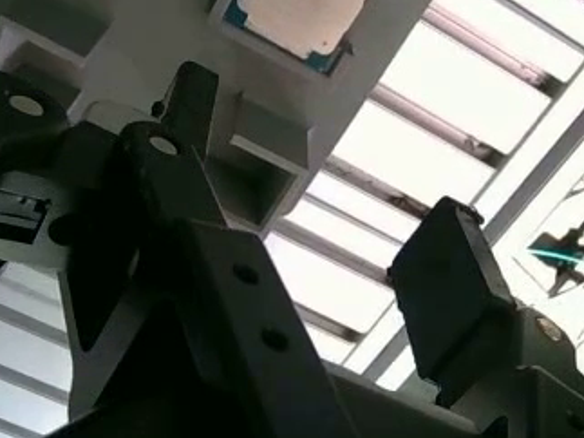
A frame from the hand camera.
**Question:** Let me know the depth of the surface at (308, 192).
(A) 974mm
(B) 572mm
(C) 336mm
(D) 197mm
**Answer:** C

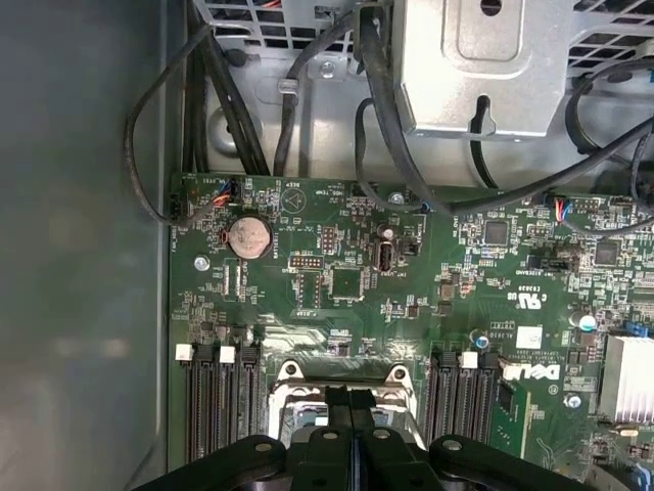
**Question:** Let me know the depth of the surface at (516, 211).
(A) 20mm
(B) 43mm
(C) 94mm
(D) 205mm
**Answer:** D

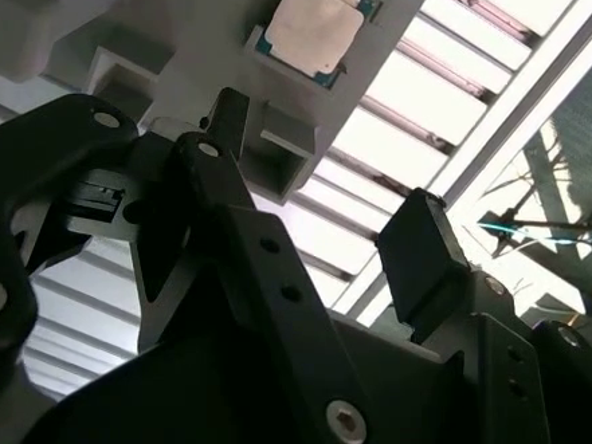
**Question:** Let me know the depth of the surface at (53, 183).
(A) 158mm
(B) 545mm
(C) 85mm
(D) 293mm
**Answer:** C

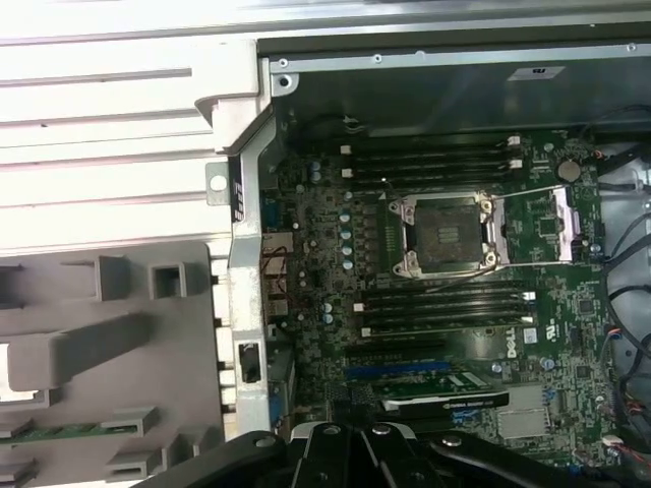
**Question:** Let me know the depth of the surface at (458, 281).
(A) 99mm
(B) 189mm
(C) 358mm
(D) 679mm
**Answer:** C

